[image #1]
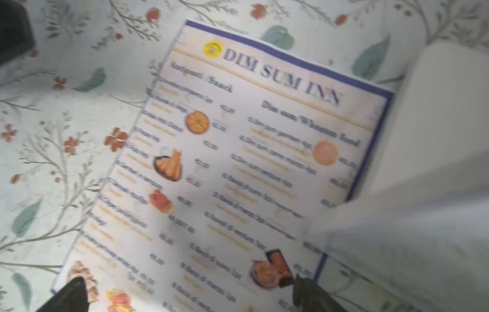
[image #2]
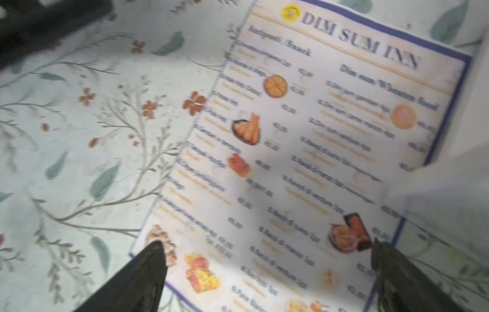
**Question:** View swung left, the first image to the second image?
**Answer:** Yes.

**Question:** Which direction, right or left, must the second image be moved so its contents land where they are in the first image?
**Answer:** Left.

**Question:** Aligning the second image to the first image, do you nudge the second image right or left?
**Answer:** Left.

